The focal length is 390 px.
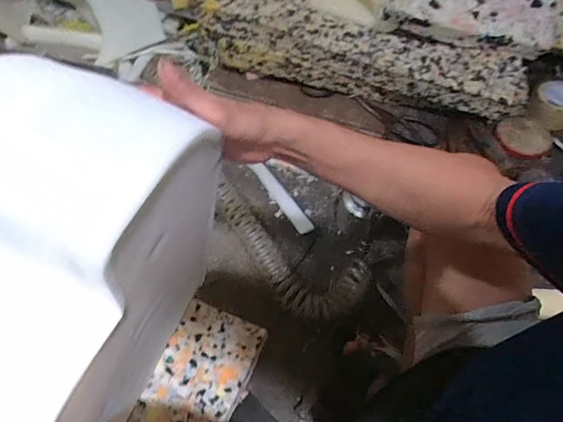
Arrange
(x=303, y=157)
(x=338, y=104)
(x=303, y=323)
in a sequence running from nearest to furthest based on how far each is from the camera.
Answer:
(x=303, y=157), (x=303, y=323), (x=338, y=104)

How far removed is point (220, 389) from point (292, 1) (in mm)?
786

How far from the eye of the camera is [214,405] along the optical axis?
659 mm

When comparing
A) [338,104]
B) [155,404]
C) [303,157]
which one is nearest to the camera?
[303,157]

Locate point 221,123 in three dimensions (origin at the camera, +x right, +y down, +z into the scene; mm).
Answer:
(-51, -73, 331)

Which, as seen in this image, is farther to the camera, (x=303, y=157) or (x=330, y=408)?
(x=330, y=408)

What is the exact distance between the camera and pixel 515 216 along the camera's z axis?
0.362m

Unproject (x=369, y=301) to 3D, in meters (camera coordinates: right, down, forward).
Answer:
(0.172, 0.181, 0.777)

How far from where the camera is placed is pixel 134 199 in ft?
1.109

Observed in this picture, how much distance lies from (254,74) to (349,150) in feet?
1.915

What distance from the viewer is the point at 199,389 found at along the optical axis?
2.215 ft

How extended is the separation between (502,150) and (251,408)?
2.308ft

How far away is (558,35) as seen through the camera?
0.866m

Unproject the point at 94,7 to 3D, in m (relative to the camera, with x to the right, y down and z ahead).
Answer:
(-0.554, -0.597, 1.165)

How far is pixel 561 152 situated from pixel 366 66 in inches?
16.98

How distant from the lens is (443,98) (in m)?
0.809

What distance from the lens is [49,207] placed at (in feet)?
1.037

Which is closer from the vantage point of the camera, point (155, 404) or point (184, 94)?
point (184, 94)

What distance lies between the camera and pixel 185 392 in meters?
0.672

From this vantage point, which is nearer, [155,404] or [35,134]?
[35,134]

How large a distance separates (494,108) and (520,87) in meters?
0.089

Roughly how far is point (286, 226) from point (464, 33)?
20.77 inches

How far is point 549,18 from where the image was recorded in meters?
0.841
